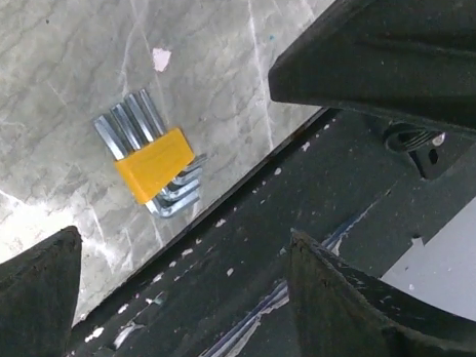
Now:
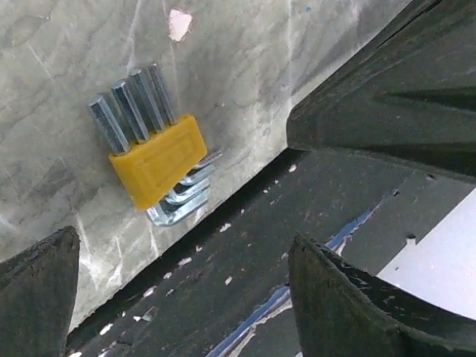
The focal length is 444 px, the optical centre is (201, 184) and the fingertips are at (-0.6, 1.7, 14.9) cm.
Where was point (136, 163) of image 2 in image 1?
[133, 166]
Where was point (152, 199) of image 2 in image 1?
[148, 195]
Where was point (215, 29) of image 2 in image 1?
[192, 60]
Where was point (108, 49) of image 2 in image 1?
[106, 81]
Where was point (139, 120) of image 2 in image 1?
[133, 132]
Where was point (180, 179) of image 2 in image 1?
[171, 179]
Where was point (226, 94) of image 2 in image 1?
[207, 110]
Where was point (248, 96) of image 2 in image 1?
[227, 111]
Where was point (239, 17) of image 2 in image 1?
[211, 50]
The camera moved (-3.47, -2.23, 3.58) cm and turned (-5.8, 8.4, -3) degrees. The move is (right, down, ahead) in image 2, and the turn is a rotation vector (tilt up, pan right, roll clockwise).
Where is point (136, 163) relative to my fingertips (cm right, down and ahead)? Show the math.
Same point in image 1: (133, 166)
Lens distortion: small
Without the rotation = (133, 166) rotated by (5.8, -8.4, 3) degrees = (66, 114)
Shift in x = 66 - 136 = -70 px
Pixels from centre = 66 - 201 = -135 px
Depth = (focal length * move right - pixels from centre * move ahead) / shift = (444 * (-3.47) - (-135) * 3.58) / (-70) = (-1540.68 - (-483.3)) / (-70) = -1057.38 / (-70) = 15.1 cm
Right of the camera = (x - centre x) * depth / focal length = (136 - 201) * 15.1 / 444 = -2.2 cm
Down from the camera = (y - centre y) * depth / focal length = (163 - 184) * 15.1 / 444 = -0.7 cm
Offset = (right, down, depth) - fingertips = (-2.2, -0.7, 15.1) - (-0.6, 1.7, 14.9) = (-1.6, -2.4, 0.2) cm
Between the fingers? no
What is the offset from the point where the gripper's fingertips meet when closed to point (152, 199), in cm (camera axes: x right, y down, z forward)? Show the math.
Same point in image 1: (148, 195)
Lens distortion: small
Without the rotation = (148, 195) rotated by (5.8, -8.4, 3) degrees = (81, 145)
Shift in x = 81 - 152 = -71 px
Pixels from centre = 81 - 201 = -120 px
Depth = (focal length * move right - pixels from centre * move ahead) / shift = (444 * (-3.47) - (-120) * 3.58) / (-71) = (-1540.68 - (-429.6)) / (-71) = -1111.08 / (-71) = 15.6 cm
Right of the camera = (x - centre x) * depth / focal length = (152 - 201) * 15.6 / 444 = -1.7 cm
Down from the camera = (y - centre y) * depth / focal length = (199 - 184) * 15.6 / 444 = 0.5 cm
Offset = (right, down, depth) - fingertips = (-1.7, 0.5, 15.6) - (-0.6, 1.7, 14.9) = (-1.1, -1.2, 0.7) cm
Between the fingers? maybe
